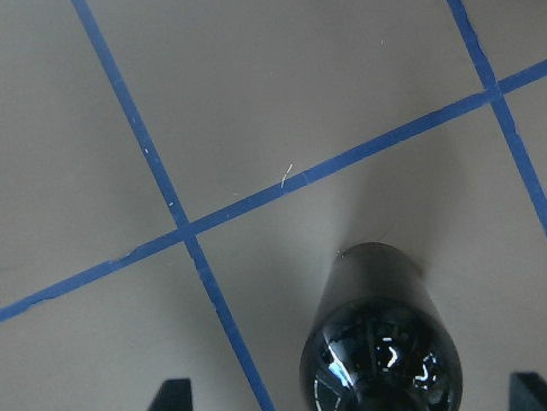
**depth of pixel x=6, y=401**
43.9 centimetres

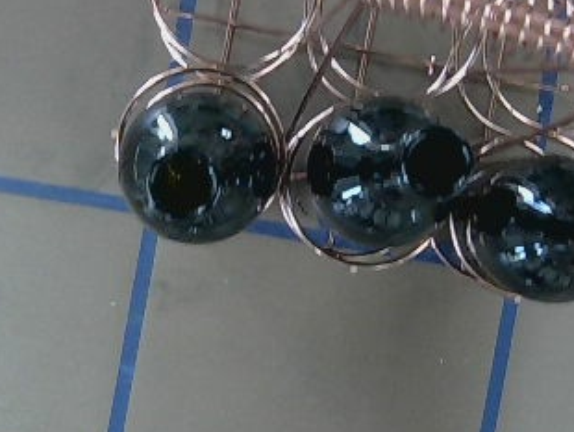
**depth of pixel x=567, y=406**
56.0 centimetres

